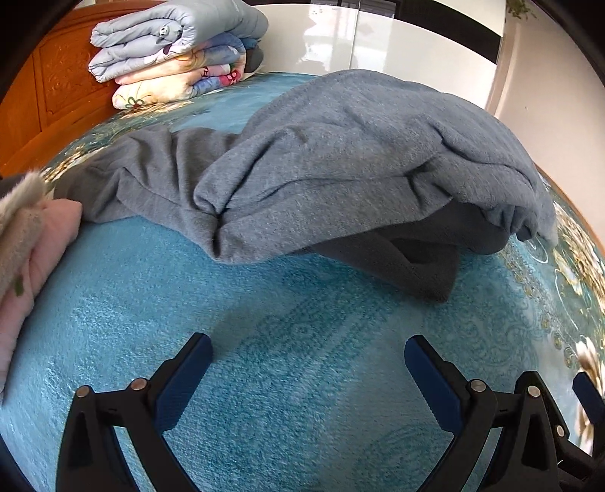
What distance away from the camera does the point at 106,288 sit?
0.348 ft

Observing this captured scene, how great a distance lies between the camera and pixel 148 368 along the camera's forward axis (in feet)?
0.276

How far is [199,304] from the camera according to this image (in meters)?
0.110

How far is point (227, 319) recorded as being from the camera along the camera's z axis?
0.107 metres

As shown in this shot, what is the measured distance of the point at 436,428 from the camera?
78mm

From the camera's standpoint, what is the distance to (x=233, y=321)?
0.350 feet

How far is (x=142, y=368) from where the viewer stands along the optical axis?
0.274 ft
